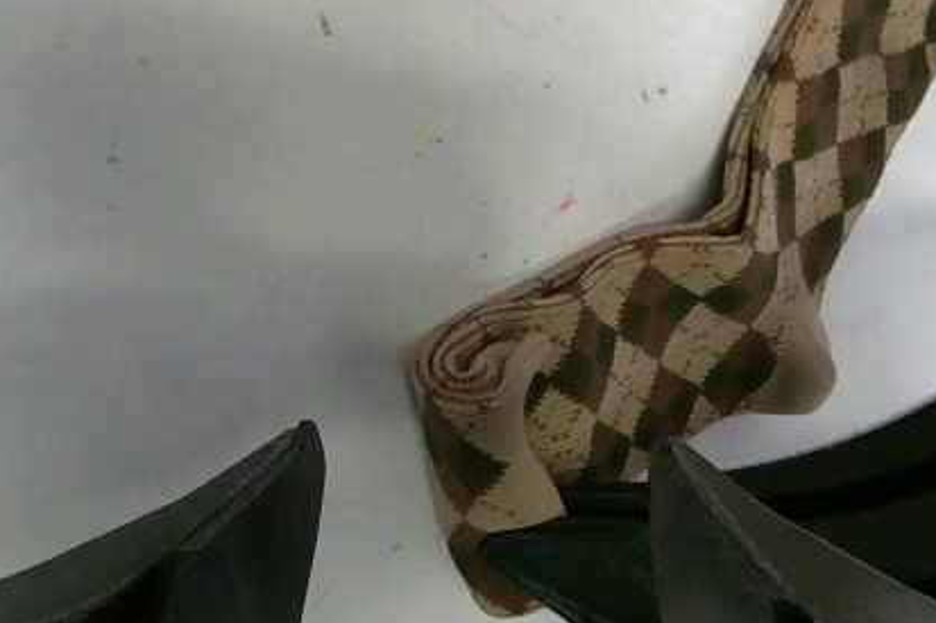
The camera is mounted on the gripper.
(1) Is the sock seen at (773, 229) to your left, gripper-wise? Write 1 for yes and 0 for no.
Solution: 0
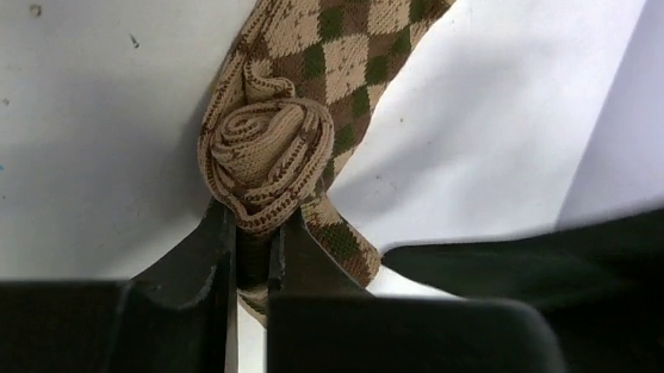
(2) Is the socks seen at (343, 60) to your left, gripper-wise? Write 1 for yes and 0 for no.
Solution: 0
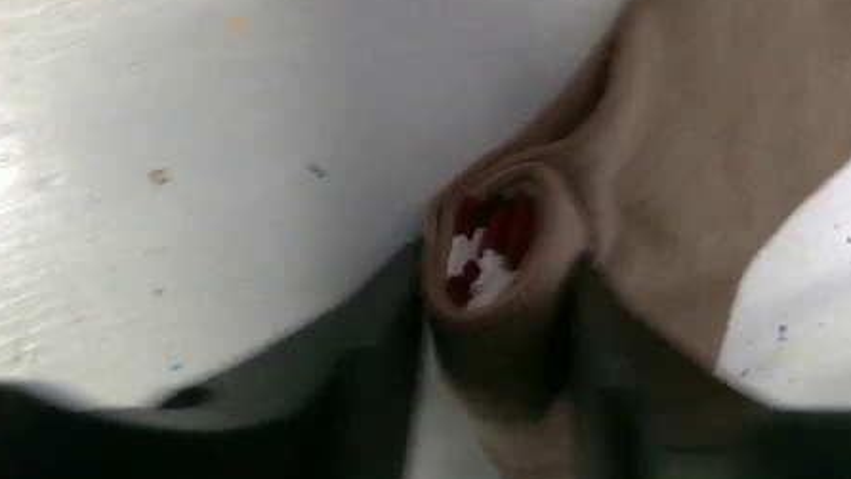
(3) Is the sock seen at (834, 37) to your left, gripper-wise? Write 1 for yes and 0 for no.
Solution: 0
